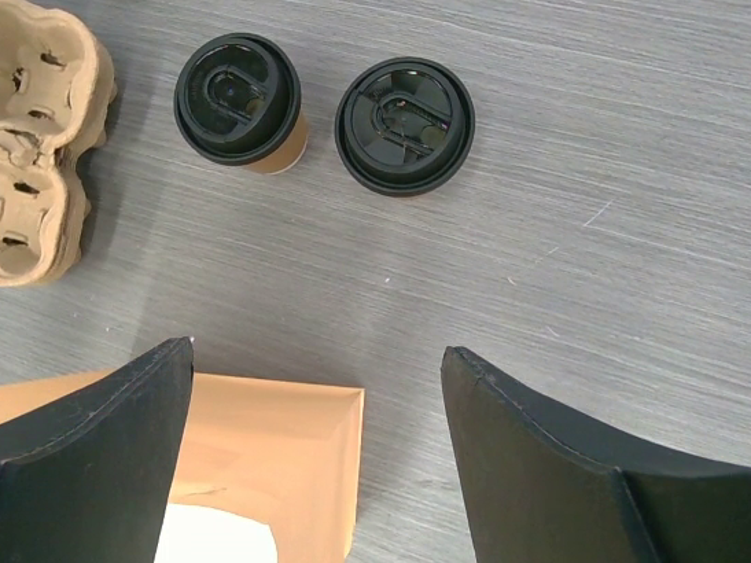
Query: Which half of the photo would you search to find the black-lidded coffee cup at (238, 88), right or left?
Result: left
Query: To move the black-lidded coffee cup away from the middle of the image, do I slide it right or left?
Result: left
